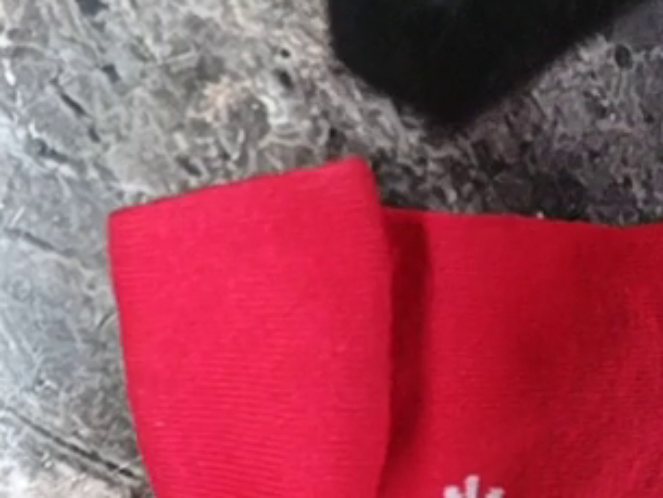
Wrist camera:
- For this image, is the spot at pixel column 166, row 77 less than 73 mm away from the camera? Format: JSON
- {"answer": false}
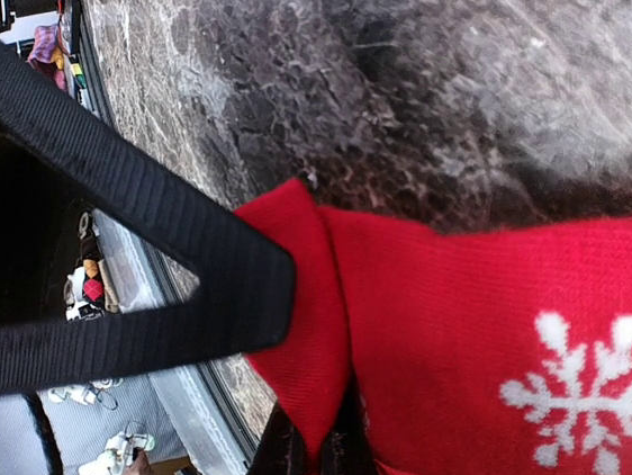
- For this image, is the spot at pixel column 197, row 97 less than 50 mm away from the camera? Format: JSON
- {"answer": false}
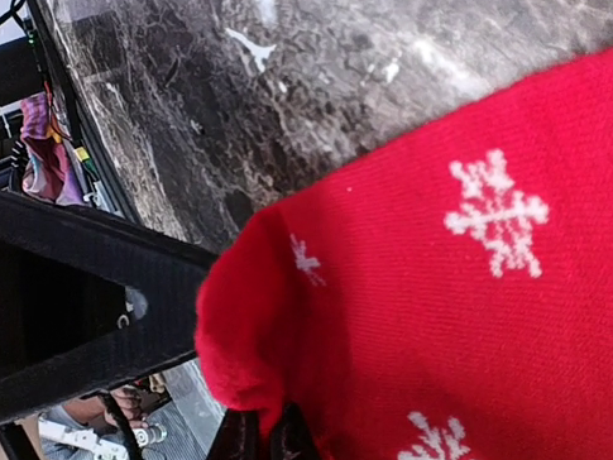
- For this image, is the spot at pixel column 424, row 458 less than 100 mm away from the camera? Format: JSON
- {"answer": true}
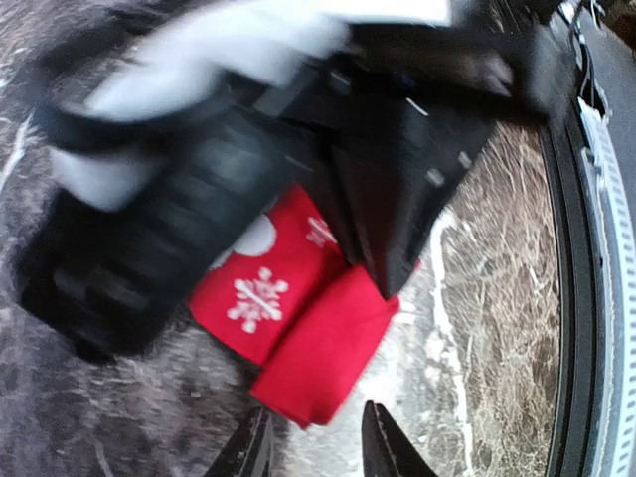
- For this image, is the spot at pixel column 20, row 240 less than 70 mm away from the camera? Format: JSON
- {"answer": false}
